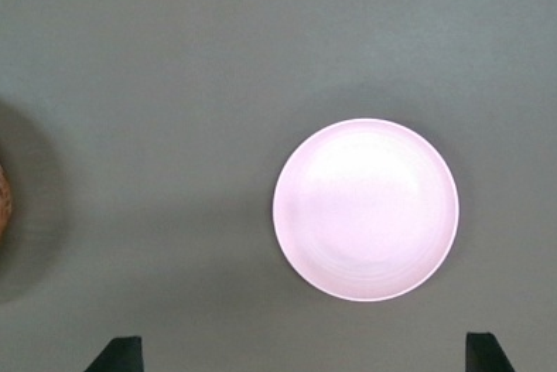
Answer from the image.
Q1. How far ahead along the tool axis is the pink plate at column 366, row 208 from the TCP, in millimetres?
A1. 432 mm

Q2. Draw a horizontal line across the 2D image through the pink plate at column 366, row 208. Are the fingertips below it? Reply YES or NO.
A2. YES

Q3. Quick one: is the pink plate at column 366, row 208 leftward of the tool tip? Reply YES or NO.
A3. NO

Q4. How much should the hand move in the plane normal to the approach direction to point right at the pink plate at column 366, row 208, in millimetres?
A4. 43 mm to the right; 60 mm down

